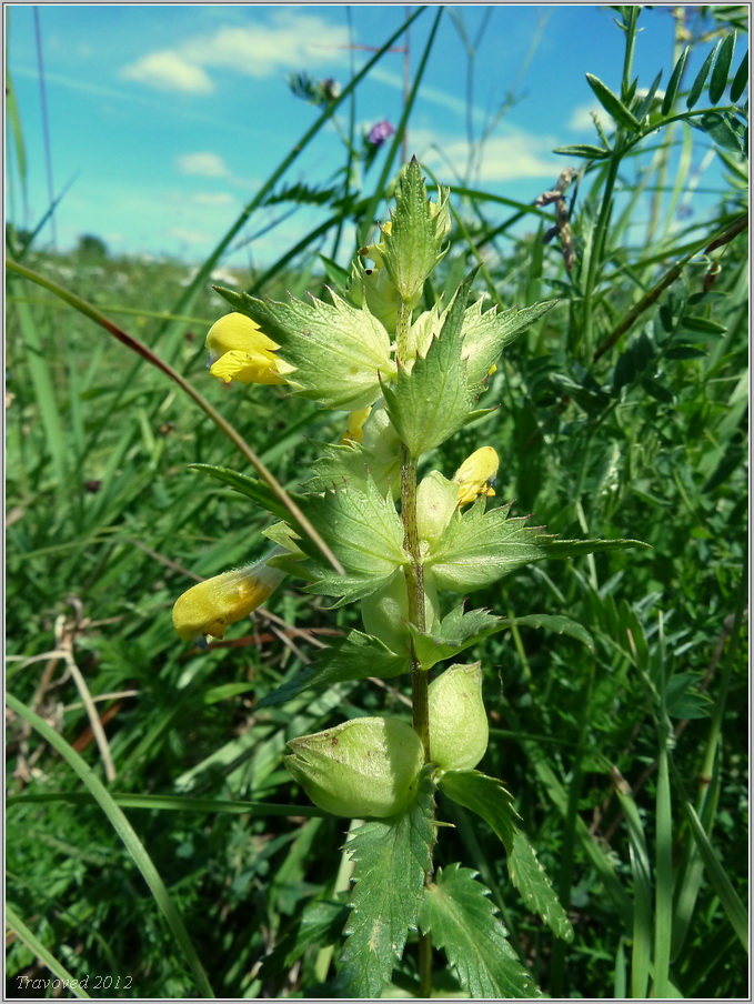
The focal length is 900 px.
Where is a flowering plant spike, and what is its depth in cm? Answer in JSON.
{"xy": [393, 566], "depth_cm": 10.4}
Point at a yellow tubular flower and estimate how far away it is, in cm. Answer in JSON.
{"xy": [224, 599], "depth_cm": 11.0}
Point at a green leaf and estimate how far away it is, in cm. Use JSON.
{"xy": [384, 893], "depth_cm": 9.6}
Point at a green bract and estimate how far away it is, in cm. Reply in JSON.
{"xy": [324, 347], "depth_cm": 10.0}
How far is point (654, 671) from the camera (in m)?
0.139
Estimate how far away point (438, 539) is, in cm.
10.6
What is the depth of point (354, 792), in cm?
10.0
